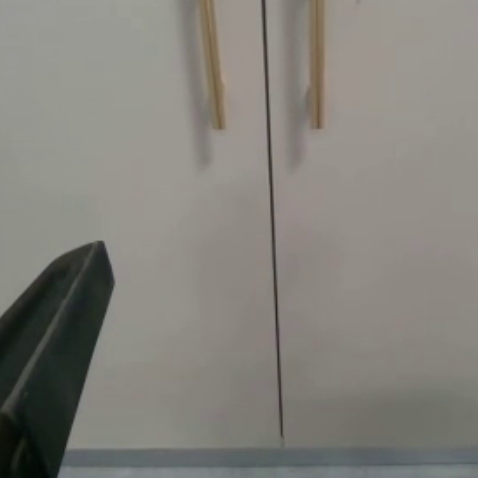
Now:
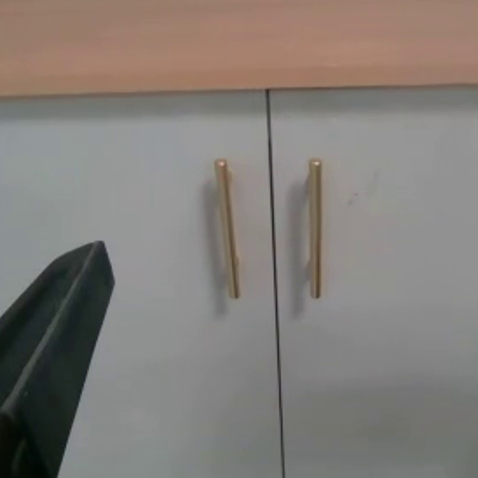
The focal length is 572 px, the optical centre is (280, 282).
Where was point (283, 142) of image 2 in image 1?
out of view
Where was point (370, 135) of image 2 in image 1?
out of view
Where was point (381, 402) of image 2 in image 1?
[392, 288]
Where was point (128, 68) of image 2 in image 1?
out of view
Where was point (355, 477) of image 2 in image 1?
[360, 390]
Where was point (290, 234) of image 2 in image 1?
[285, 48]
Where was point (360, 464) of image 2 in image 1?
[367, 374]
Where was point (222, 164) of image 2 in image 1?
out of view
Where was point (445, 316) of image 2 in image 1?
[470, 168]
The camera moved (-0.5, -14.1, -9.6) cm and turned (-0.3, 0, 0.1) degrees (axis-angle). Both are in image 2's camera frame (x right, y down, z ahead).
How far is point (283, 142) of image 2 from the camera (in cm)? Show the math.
In image 1: out of view, so can't triangulate
Depth: about 48.4 cm
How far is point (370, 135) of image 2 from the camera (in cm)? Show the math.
In image 1: out of view, so can't triangulate
Depth: about 47.9 cm
